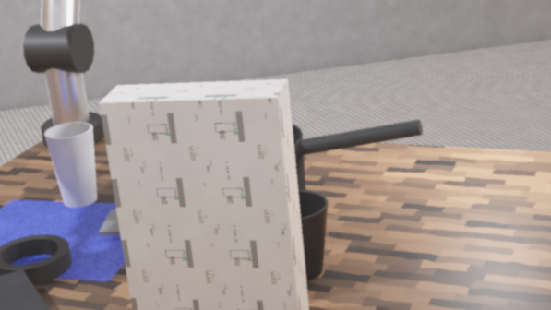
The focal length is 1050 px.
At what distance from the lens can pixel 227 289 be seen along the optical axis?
1.122 metres

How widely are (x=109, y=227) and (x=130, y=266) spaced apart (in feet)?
1.059

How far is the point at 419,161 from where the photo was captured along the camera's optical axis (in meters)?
1.587

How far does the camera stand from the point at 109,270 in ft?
4.391

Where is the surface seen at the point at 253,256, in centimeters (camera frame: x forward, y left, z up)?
(110.1, 2.3, -10.6)

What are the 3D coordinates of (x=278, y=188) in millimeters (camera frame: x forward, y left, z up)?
(1066, -3, -34)

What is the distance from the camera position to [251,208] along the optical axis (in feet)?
3.543

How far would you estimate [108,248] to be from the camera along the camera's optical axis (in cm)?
140.0

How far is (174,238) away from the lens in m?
1.111

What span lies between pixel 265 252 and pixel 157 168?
0.469 feet

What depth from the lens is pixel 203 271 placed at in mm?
1119

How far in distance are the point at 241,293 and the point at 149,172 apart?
0.165 m

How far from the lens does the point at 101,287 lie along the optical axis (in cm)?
129.8

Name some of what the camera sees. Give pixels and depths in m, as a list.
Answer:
- cup [74,161]: 1.510 m
- box [209,210]: 1.090 m

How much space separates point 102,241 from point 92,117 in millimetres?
446
